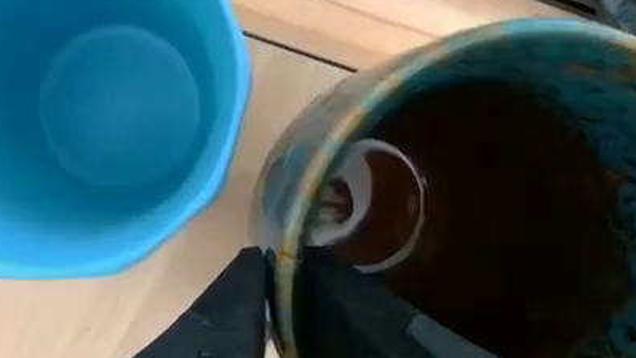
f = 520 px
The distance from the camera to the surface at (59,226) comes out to 0.136 metres.
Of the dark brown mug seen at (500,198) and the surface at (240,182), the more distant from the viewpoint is the surface at (240,182).
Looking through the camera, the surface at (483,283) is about 0.181 metres away.
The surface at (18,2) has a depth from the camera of 0.142 metres.
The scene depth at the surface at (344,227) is 0.205 metres.
